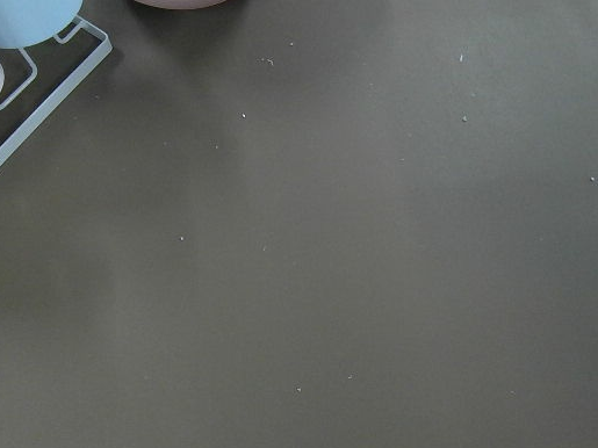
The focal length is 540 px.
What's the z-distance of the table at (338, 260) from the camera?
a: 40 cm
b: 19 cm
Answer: a
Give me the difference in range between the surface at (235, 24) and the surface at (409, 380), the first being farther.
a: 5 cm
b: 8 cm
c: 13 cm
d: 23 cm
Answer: b
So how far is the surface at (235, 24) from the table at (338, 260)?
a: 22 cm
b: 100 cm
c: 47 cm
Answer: a
